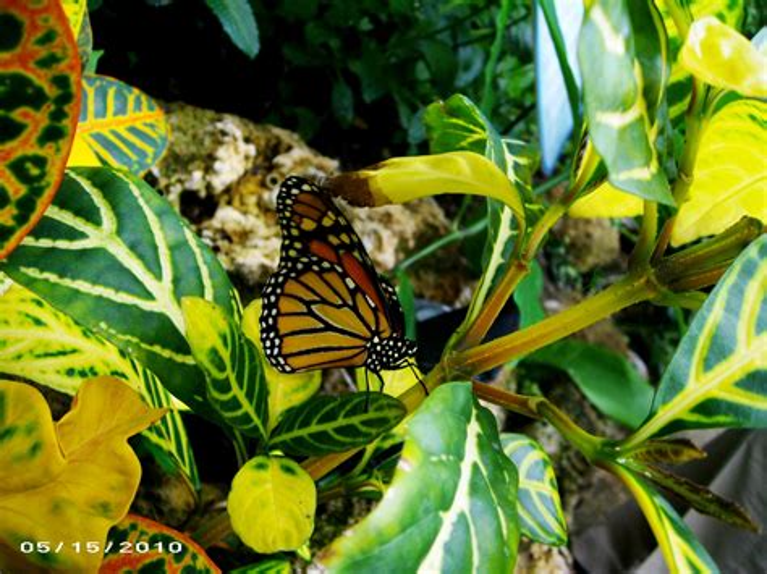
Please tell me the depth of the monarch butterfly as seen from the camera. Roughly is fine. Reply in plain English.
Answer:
In this image, the depth of the monarch butterfly is roughly 30 centimetres.
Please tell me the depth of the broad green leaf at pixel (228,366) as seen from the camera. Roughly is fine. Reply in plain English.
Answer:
In this image, the depth of the broad green leaf at pixel (228,366) is roughly 28 centimetres.
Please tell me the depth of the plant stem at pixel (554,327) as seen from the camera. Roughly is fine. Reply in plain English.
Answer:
In this image, the depth of the plant stem at pixel (554,327) is roughly 29 centimetres.
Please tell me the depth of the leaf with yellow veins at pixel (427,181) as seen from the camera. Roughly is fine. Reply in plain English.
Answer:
In this image, the depth of the leaf with yellow veins at pixel (427,181) is roughly 26 centimetres.
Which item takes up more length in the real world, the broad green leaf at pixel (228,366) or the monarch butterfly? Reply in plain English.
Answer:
Of the broad green leaf at pixel (228,366) and the monarch butterfly, the bigger one in real life is the monarch butterfly.
